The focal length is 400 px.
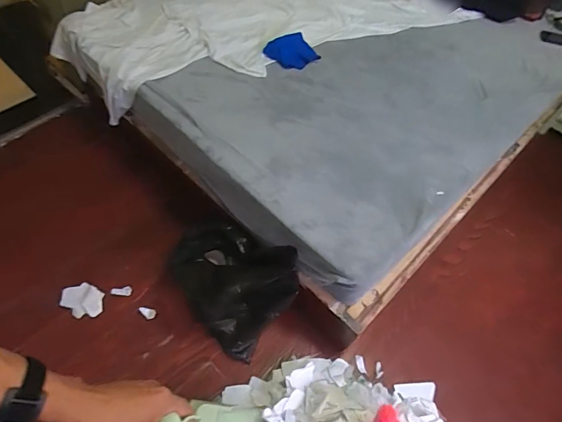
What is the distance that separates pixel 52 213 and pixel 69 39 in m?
0.69

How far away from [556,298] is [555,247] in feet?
0.83

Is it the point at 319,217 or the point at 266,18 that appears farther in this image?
the point at 266,18

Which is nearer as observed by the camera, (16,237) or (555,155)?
(16,237)

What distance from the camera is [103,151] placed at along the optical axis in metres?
1.86

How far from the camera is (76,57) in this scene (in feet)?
4.71

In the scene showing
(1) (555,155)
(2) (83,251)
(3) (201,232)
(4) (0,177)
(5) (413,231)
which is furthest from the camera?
(1) (555,155)

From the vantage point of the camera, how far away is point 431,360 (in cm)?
141.3

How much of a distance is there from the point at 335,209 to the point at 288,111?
0.42m

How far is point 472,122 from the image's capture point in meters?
1.51

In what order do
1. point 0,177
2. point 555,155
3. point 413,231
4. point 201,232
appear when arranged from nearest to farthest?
point 413,231 → point 201,232 → point 0,177 → point 555,155

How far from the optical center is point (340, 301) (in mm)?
1186

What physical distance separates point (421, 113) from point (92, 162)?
143.9cm

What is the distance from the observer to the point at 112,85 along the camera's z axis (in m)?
1.34

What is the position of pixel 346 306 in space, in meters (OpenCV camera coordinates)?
(0.200, 0.291, 1.211)

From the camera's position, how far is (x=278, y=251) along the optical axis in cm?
112.3

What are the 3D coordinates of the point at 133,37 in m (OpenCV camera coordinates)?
(-0.557, -0.653, 1.497)

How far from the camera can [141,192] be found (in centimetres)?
172.7

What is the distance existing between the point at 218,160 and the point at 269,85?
1.313ft

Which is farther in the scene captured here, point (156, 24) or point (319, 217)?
point (156, 24)

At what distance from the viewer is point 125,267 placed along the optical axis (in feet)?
4.77

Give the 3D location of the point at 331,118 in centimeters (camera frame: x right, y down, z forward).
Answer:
(17.4, -32.2, 139.2)

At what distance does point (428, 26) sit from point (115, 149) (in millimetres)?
1561
